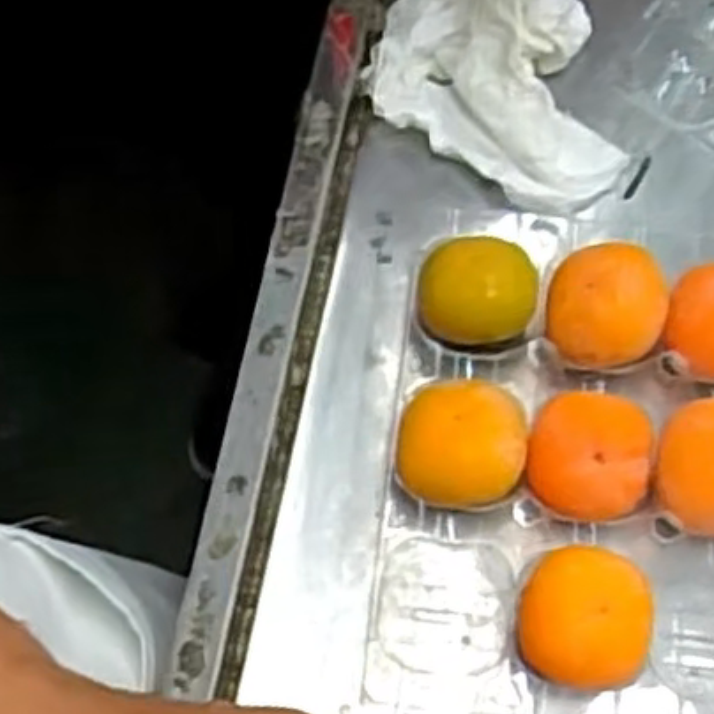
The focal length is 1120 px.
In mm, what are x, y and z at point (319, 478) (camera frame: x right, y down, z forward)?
(-16, 52, 485)

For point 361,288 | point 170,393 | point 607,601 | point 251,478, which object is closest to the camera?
point 607,601

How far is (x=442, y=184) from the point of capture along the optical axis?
0.547m

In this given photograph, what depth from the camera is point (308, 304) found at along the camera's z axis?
0.514 m

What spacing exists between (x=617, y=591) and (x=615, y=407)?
78 millimetres

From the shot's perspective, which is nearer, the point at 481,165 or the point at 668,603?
the point at 668,603

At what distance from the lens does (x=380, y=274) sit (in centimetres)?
52.7

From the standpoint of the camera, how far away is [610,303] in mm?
464

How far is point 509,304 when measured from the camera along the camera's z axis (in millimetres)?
485

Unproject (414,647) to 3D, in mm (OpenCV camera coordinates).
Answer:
(24, 120, 456)

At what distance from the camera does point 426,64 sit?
1.846 ft

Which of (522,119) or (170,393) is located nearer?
(522,119)

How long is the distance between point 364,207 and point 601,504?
18.8 cm

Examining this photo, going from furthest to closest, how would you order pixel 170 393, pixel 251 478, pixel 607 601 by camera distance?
pixel 170 393 → pixel 251 478 → pixel 607 601

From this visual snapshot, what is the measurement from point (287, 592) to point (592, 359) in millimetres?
162

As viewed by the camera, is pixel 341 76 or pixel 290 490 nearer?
pixel 290 490

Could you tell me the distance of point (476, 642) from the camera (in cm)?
45.7

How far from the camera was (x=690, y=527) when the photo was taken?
44.8cm

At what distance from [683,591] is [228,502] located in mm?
192

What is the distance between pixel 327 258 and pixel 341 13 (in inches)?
4.68

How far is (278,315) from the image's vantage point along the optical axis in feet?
1.613

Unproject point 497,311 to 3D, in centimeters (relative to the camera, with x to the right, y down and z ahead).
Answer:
(6.1, -1.9, 48.6)

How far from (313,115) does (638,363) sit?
0.187m
